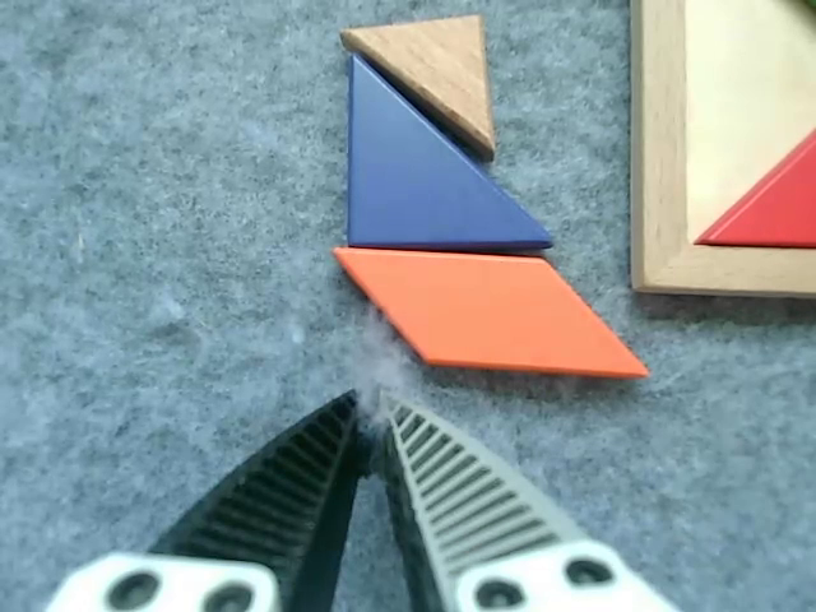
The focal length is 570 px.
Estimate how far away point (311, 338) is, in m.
0.14
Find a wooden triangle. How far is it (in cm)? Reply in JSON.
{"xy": [434, 64], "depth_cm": 13.3}
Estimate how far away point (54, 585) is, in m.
0.13
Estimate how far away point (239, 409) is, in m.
0.14
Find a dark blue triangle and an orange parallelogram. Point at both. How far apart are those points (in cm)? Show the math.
Dark blue triangle: at (415, 179), depth: about 13.1 cm
Orange parallelogram: at (491, 313), depth: about 12.5 cm
Offset in the image plane: about 3.5 cm
Depth offset = 13.1 - 12.5 = 0.6 cm
Distance = sqrt(offset in the image plane^2 + depth offset^2) = sqrt(3.5^2 + 0.6^2) = 3.6 cm
